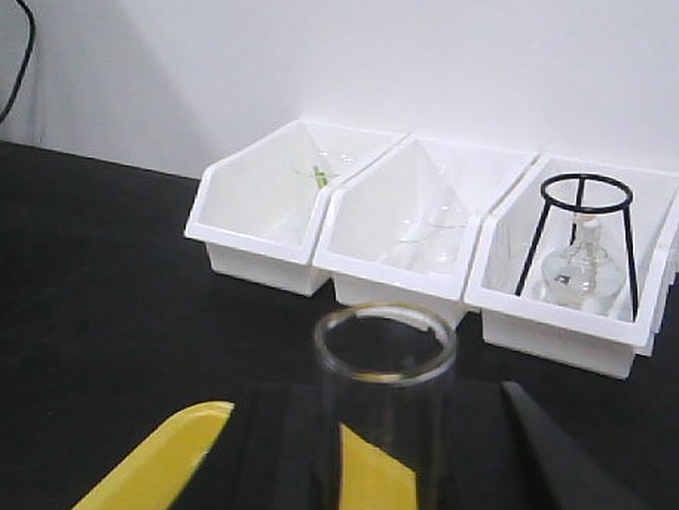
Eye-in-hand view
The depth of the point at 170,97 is 104.5 centimetres.
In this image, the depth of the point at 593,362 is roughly 63.5 centimetres.
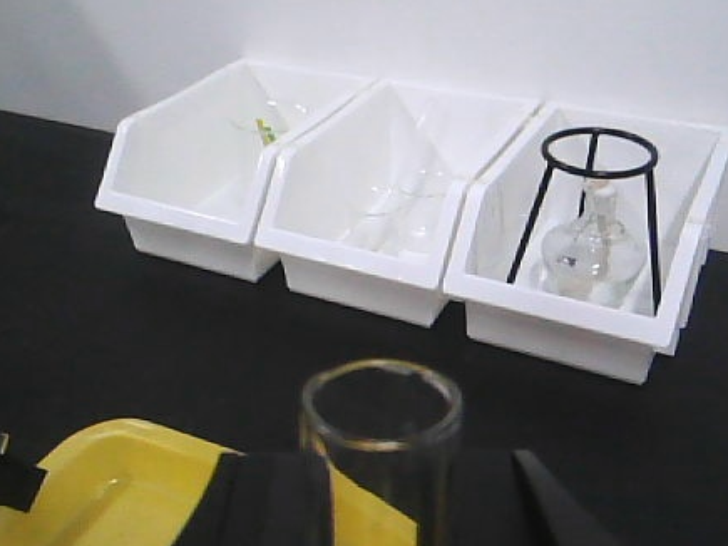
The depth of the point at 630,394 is 57.1 centimetres.
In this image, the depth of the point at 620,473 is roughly 50.9 centimetres.
